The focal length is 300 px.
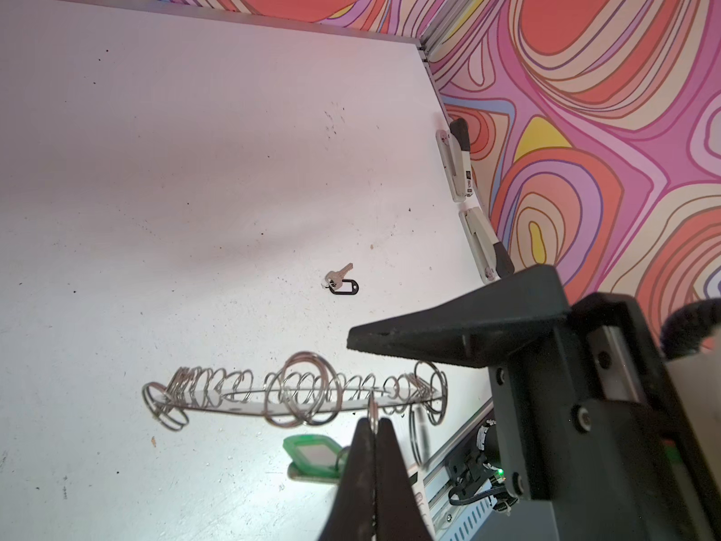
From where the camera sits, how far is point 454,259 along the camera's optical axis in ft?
1.943

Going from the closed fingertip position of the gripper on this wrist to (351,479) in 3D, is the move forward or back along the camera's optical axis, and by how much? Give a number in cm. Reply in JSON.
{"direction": "back", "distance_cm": 2.6}

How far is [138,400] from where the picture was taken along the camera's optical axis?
1.071 feet

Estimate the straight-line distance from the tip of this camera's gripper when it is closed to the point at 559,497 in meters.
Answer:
0.080

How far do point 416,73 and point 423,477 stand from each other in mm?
735

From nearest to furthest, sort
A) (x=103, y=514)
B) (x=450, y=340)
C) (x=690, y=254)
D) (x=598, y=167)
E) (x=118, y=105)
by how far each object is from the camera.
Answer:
(x=450, y=340)
(x=103, y=514)
(x=118, y=105)
(x=690, y=254)
(x=598, y=167)

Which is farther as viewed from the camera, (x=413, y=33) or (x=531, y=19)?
(x=413, y=33)

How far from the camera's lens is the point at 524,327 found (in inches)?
4.41

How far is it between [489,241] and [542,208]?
0.527 feet

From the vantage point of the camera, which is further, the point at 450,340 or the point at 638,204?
the point at 638,204

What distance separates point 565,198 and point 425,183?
28.3 cm

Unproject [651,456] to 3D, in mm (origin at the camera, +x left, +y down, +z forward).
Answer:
(-79, 47, 79)

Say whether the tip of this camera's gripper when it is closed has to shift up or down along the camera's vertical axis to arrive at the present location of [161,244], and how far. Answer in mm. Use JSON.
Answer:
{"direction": "up", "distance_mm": 78}

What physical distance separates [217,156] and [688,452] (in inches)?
18.99

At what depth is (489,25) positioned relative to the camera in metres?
0.621

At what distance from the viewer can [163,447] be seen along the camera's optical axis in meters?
0.327

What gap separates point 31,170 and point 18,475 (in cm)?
27.2

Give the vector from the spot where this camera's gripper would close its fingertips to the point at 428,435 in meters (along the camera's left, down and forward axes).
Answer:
(-0.105, 0.192, 0.380)

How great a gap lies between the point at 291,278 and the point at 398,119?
38.7 centimetres

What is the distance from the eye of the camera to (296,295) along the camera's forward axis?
0.428 metres

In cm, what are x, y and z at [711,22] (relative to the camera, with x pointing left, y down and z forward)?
(-47.7, -31.5, 38.7)

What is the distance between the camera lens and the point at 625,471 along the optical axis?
3.11 inches

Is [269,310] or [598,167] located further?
[598,167]

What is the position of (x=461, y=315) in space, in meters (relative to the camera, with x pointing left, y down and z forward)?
(-0.037, 0.015, 0.110)

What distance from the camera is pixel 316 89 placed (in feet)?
1.722

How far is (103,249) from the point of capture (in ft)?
1.117

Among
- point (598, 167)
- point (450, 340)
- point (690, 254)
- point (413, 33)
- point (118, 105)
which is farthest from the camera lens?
point (413, 33)
